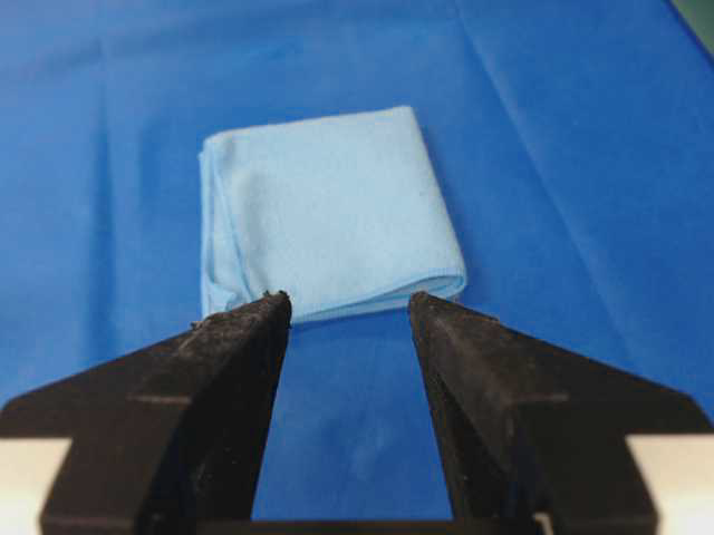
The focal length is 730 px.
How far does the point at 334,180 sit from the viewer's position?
455 millimetres

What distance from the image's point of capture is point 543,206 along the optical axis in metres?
0.456

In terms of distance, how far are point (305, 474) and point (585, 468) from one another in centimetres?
29.9

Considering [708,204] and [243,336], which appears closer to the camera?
[243,336]

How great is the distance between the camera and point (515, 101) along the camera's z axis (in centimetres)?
51.6

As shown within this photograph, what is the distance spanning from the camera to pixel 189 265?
439mm

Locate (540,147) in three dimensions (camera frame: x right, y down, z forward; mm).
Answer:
(127, -88, 488)

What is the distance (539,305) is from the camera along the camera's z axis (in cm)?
41.3

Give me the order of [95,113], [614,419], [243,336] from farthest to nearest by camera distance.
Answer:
1. [95,113]
2. [243,336]
3. [614,419]

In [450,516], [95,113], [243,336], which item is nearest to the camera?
[243,336]

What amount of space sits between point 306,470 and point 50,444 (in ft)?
0.969

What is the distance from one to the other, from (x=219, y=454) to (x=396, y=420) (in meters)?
0.267

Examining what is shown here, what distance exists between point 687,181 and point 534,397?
1.409ft

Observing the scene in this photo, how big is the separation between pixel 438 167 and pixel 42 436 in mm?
420

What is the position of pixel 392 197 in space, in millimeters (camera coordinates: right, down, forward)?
(24, -49, 444)

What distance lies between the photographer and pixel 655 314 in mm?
406

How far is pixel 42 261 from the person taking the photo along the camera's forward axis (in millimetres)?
445

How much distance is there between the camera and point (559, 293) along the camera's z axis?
0.417 meters

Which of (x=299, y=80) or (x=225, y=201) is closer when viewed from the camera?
(x=225, y=201)

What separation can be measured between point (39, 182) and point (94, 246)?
75 mm

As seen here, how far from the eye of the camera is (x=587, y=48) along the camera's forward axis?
0.550m

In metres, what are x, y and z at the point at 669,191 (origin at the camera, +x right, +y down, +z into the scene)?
(0.201, -0.055, 0.460)

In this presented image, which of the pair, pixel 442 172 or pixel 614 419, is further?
pixel 442 172
